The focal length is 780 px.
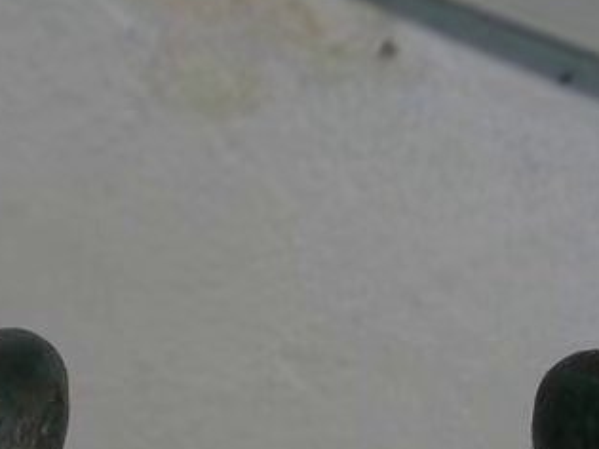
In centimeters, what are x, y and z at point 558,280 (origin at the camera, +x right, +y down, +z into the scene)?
(8.1, 1.8, 24.8)

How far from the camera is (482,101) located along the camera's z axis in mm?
225

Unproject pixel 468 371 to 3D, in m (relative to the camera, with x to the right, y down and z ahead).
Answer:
(0.057, 0.050, 0.261)

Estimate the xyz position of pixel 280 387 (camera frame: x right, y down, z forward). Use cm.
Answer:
(-0.7, 5.6, 26.2)

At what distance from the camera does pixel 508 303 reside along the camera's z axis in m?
0.250

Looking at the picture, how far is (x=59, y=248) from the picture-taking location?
0.241 m

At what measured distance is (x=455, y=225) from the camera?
0.786ft

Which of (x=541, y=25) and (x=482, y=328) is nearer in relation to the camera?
(x=541, y=25)

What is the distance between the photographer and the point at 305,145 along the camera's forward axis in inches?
9.03

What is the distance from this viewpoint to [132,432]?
26.9 centimetres

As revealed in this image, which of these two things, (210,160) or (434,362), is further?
(434,362)

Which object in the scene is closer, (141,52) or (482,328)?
(141,52)

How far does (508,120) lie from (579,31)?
0.029m

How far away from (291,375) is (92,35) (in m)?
0.125

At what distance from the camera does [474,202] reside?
237 millimetres

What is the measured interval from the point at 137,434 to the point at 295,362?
6.4cm

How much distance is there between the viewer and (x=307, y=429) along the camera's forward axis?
269 millimetres

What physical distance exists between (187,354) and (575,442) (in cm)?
17.8

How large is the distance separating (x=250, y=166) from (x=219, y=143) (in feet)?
0.037

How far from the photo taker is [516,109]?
22.5cm

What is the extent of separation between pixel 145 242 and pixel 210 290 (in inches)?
1.01
